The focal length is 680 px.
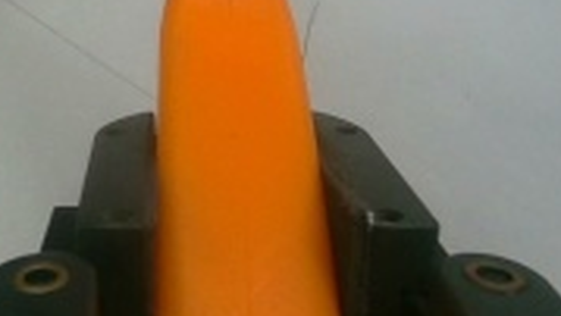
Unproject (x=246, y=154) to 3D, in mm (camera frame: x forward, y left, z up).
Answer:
(90, 5, 0)

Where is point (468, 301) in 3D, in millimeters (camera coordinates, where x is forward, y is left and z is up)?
(71, -18, -14)

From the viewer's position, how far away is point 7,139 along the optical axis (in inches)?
8.54

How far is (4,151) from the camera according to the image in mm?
215

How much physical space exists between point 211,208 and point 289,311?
0.052ft

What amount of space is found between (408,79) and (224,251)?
156mm

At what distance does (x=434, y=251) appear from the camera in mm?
80

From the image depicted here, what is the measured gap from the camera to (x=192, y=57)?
101 millimetres

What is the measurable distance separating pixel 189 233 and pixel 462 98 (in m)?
0.156

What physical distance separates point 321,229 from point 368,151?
0.049 feet

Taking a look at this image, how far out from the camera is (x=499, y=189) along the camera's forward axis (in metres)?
0.204

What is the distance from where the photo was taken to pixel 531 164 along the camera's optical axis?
20.8 centimetres

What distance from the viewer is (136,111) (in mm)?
222

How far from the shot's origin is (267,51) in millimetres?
102

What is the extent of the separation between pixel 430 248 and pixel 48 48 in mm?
195

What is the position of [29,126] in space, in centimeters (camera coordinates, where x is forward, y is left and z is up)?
(22.0, 8.5, 1.0)

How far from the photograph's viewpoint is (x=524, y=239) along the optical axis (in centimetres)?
19.6

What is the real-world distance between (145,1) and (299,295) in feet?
0.632
